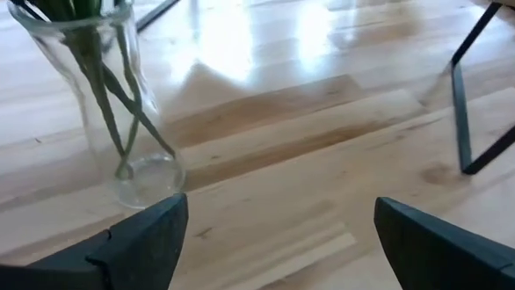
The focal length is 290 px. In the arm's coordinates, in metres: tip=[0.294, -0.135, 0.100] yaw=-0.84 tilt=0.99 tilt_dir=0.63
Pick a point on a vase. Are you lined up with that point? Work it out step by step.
Vase: pixel (88, 47)
Spot straight below the gripper: (250, 277)
Error right in the image ≈ -0.089 m
Error up in the image ≈ 0.064 m
Image right, in the arm's axes = (cos(yaw), sin(yaw)) = (cos(-0.84), sin(-0.84)) = (0.667, -0.745)
Image up, in the arm's axes = (-sin(yaw), cos(yaw)) = (0.745, 0.667)
Move = error right * image right + error up * image up = -0.089 * (0.667, -0.745) + 0.064 * (0.745, 0.667) = (-0.012, 0.109) m
Goal = tip + move = (0.294, -0.135) + (-0.012, 0.109) = (0.282, -0.026) m
Length of the move = sqrt((-0.012)^2 + 0.109^2) = 0.110 m
Lined up (within 0.02 m)? 0.110 >= 0.02, so no
